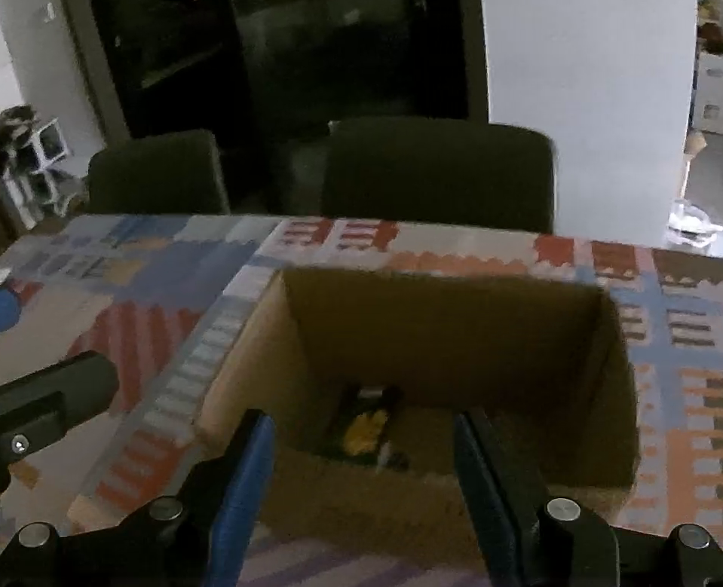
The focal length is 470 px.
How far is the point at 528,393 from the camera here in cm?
34.5

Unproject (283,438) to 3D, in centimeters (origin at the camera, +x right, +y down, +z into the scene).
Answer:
(-6.0, 11.1, 34.4)

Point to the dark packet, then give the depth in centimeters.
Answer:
(369,429), 35.1 centimeters

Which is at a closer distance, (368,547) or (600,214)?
(368,547)

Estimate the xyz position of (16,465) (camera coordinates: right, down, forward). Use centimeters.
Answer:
(-39.3, 19.5, 39.5)

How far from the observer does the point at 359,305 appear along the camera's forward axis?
334 millimetres

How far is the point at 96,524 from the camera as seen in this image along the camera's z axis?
1.114 ft

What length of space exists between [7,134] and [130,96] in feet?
2.06

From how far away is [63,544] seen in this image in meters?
0.07

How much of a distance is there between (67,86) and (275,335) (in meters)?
1.99

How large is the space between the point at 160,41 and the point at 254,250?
4.736 feet

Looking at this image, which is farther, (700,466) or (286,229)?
(286,229)

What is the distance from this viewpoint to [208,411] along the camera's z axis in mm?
249

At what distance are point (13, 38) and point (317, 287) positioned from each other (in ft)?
7.58

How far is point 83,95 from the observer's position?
62.92 inches

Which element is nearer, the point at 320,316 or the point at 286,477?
the point at 286,477

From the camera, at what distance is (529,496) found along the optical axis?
3.23 inches

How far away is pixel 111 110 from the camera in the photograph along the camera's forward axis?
1669mm
